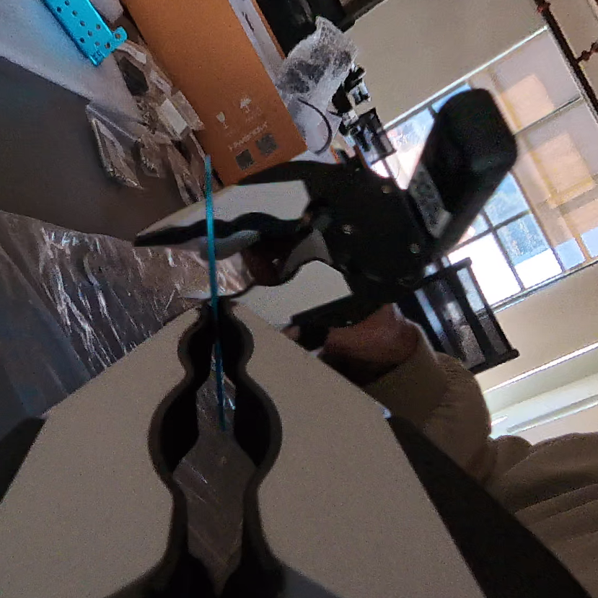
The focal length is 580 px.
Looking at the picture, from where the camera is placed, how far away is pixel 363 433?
9.3 centimetres

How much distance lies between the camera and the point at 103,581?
0.063m

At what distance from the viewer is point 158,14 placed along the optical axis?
557 millimetres

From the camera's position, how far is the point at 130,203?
360 mm

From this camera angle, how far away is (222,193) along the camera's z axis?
31.7 centimetres

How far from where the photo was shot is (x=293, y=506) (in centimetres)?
7.8

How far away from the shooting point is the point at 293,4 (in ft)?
7.738

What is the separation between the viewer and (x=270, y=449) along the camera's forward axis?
93 millimetres

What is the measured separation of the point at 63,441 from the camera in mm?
84
